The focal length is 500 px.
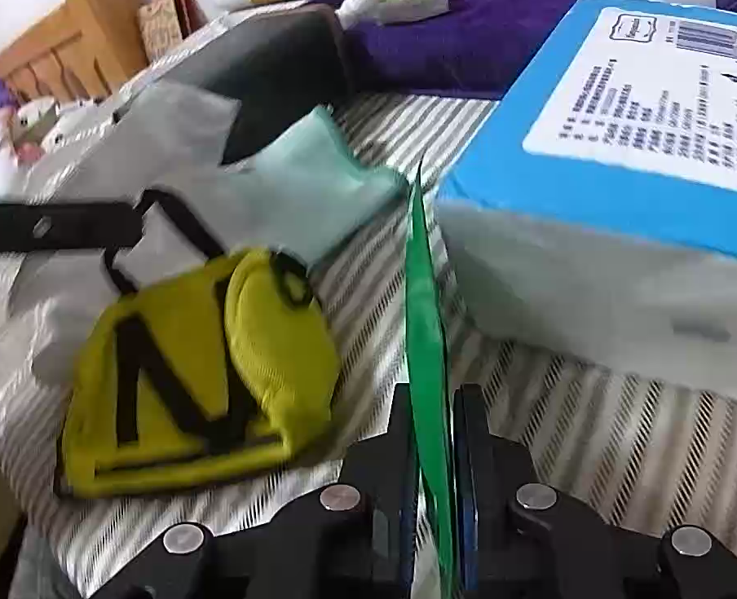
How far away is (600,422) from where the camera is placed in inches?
5.15

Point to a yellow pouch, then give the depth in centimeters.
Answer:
(198, 377), 16.1 centimeters

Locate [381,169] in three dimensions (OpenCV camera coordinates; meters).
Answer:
(0.005, -0.059, 0.223)

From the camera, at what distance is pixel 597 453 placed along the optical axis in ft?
0.41

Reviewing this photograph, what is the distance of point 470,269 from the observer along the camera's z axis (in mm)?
134

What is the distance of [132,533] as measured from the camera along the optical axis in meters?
0.15

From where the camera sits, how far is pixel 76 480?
6.03 inches

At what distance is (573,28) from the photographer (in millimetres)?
165

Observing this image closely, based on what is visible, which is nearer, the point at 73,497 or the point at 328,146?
the point at 73,497

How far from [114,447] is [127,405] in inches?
0.64

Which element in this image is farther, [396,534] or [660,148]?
[660,148]

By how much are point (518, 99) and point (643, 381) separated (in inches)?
3.73

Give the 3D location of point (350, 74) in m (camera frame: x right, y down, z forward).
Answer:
(-0.013, -0.132, 0.277)

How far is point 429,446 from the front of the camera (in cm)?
9.1

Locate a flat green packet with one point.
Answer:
(425, 328)

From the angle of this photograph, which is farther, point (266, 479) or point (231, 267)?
point (231, 267)

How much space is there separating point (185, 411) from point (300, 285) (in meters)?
0.06

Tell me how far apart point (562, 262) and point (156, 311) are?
0.14m

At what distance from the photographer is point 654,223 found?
0.10 meters
